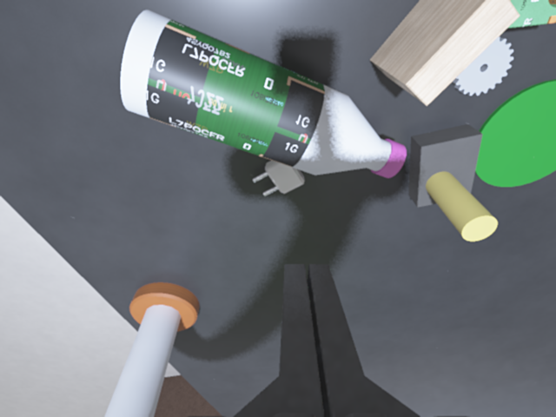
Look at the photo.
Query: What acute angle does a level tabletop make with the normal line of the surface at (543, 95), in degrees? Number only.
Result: 90
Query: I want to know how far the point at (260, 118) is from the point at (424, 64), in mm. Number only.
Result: 100
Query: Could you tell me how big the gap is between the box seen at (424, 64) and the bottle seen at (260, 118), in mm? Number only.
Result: 28
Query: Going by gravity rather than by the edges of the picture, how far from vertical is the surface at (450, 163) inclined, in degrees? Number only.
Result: 90
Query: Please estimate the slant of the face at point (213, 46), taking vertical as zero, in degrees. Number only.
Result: 20
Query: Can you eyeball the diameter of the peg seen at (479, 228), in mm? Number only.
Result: 25
